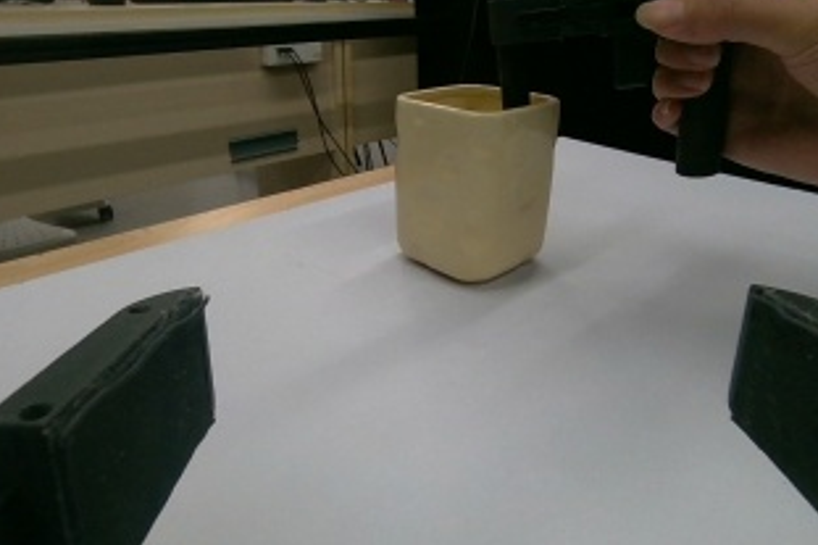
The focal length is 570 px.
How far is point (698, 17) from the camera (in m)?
0.25
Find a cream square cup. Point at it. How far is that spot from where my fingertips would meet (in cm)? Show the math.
Where the fingertips would meet: pixel (457, 314), depth ≈ 11.4 cm
Cream square cup: pixel (474, 148), depth ≈ 32.2 cm
Ahead = object depth - fingertip depth = 32.2 - 11.4 = 20.8 cm
Right of the fingertips ≈ 2.8 cm
Down from the fingertips ≈ -7.9 cm
Straight-line distance = √(ahead² + right² + down²) = √(20.8² + 2.8² + (-7.9)²) = 22.4 cm
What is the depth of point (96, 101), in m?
1.27
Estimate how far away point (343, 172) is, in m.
1.78
